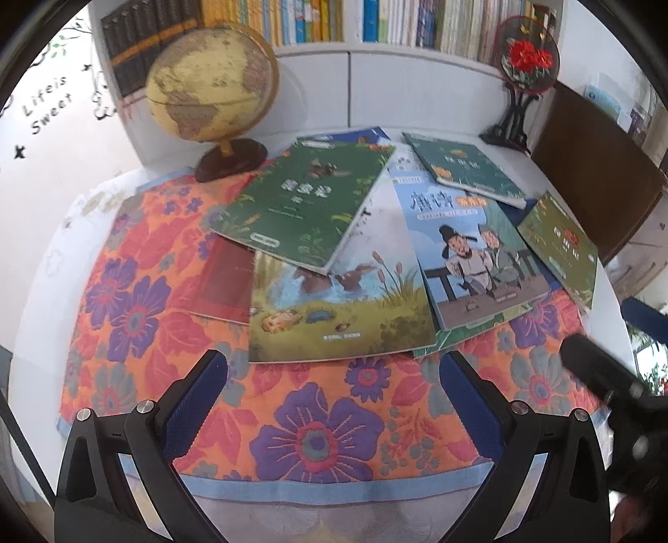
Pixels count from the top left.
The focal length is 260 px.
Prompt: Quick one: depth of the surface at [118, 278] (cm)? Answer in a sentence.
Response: From where the picture was taken, the surface at [118, 278] is about 27.1 cm away.

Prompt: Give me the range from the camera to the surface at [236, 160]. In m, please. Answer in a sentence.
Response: The depth of the surface at [236, 160] is 0.372 m.

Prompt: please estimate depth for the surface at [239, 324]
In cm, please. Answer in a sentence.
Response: The depth of the surface at [239, 324] is 24.2 cm.

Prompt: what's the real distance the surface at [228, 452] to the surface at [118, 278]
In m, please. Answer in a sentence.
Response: distance from the surface at [228, 452] to the surface at [118, 278] is roughly 0.274 m

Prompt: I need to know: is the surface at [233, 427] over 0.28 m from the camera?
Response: nope

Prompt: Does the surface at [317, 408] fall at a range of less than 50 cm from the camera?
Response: yep

